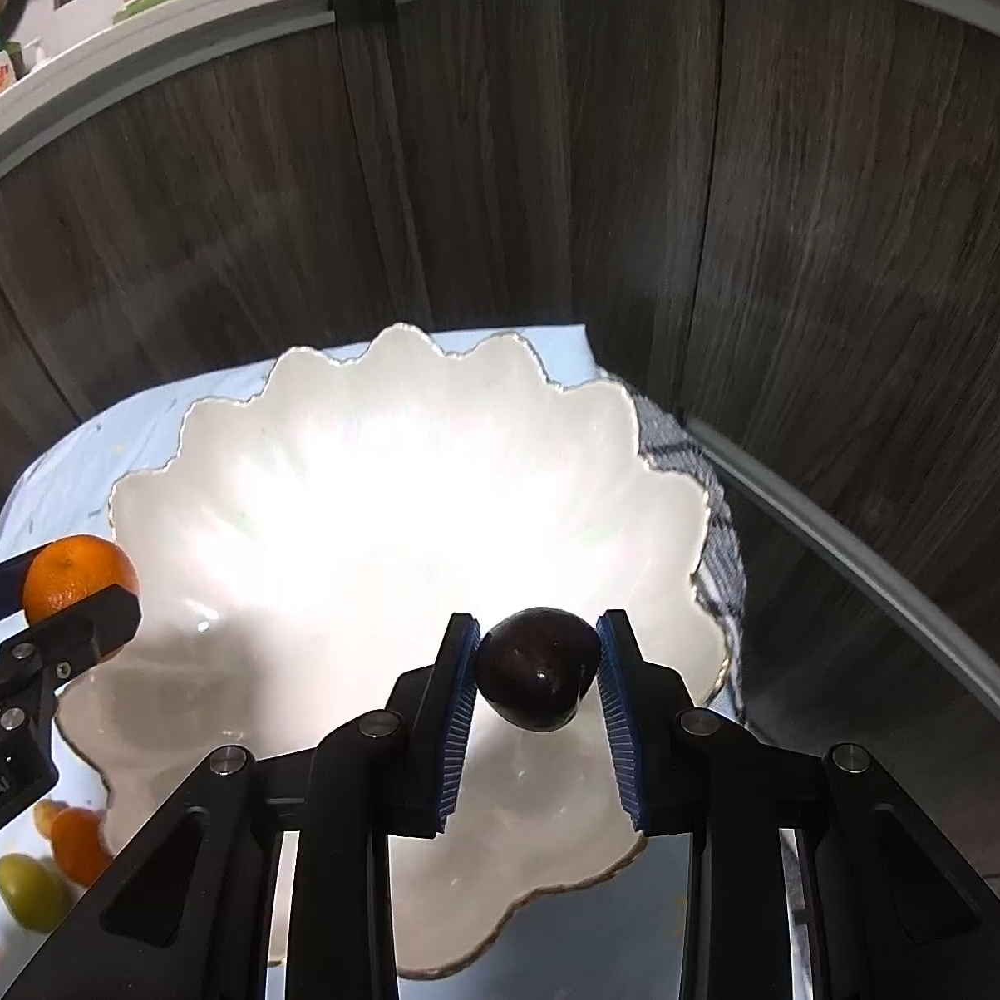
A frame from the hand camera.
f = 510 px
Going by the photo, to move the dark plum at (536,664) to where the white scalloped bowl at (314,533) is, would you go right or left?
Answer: left
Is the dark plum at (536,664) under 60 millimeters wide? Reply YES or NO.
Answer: YES
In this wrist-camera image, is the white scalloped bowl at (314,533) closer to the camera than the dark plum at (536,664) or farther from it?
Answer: farther
